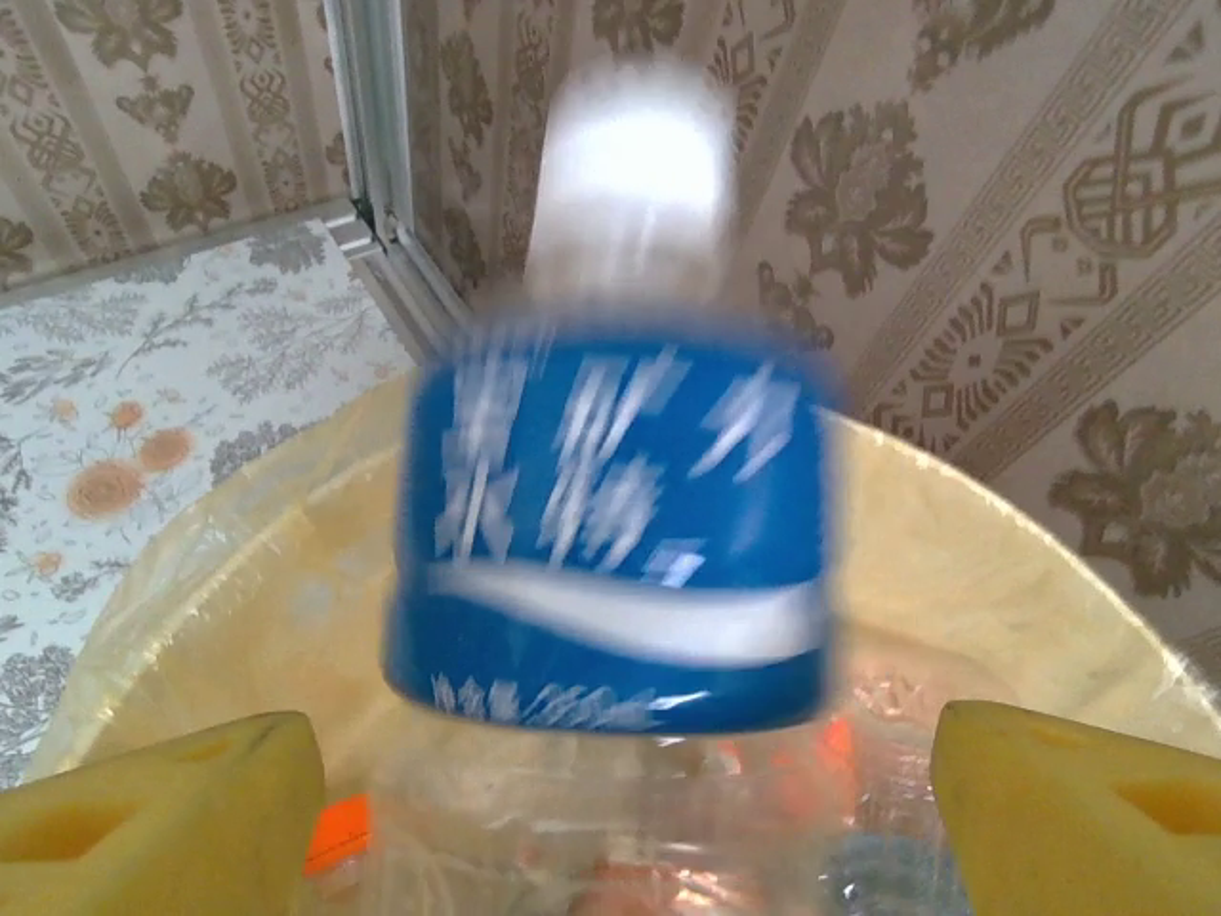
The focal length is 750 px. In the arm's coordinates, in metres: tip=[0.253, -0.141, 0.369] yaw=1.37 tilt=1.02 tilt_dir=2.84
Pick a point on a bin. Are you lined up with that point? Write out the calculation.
Bin: pixel (993, 518)
Spot straight below the gripper: (510, 894)
Error right in the image ≈ 0.112 m
Error up in the image ≈ 0.072 m
Image right, in the arm's axes = (cos(yaw), sin(yaw)) = (cos(1.37), sin(1.37)) = (0.199, 0.980)
Image up, in the arm's axes = (-sin(yaw), cos(yaw)) = (-0.980, 0.199)
Move = error right × image right + error up × image up = 0.112 × (0.199, 0.980) + 0.072 × (-0.980, 0.199) = (-0.048, 0.124) m
Target = tip + move = (0.253, -0.141) + (-0.048, 0.124) = (0.205, -0.017) m
Length of the move = √((-0.048)² + 0.124²) = 0.133 m
Lined up (within 0.02 m)? 0.133 ≥ 0.02, so no
